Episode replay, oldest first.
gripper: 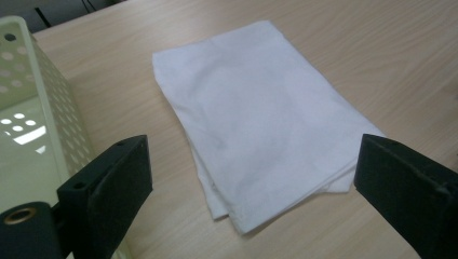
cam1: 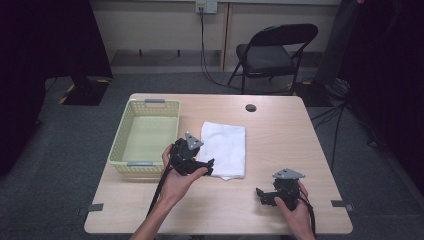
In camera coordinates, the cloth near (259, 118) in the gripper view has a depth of 9.5 in.
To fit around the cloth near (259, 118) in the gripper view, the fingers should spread 6.5 in.
